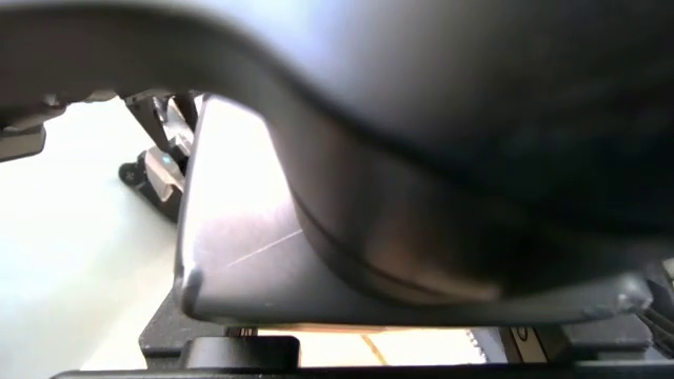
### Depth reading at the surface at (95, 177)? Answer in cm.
About 108.9 cm

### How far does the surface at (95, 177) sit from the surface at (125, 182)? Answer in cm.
About 8.6 cm

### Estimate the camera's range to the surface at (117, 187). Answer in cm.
About 113.8 cm

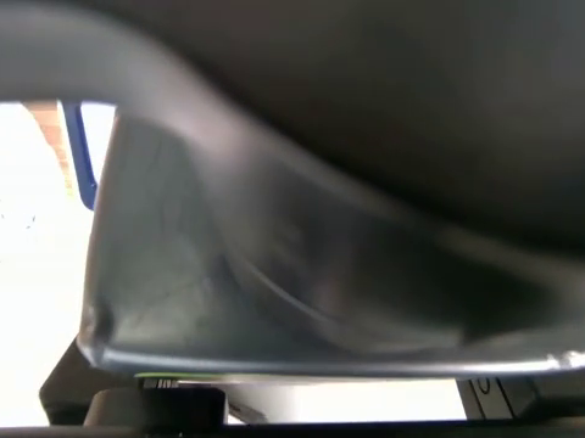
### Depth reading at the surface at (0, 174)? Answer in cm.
About 28.1 cm

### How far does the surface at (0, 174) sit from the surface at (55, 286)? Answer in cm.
About 9.4 cm

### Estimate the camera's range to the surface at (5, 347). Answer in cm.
About 27.5 cm

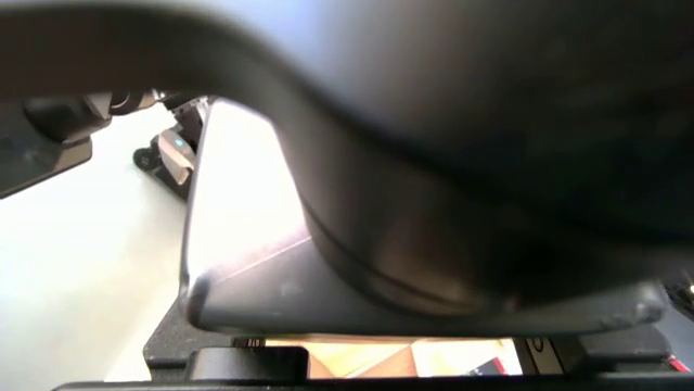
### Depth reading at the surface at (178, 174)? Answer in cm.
About 120.9 cm

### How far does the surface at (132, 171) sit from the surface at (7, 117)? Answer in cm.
About 88.4 cm

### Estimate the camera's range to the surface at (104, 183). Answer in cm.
About 109.2 cm

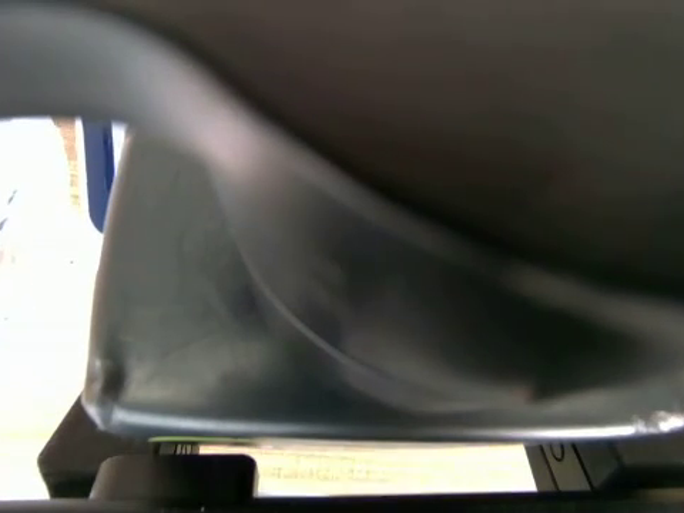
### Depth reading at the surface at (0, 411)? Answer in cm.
About 21.5 cm

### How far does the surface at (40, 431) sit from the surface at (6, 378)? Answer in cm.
About 3.1 cm

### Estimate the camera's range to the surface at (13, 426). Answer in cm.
About 21.6 cm

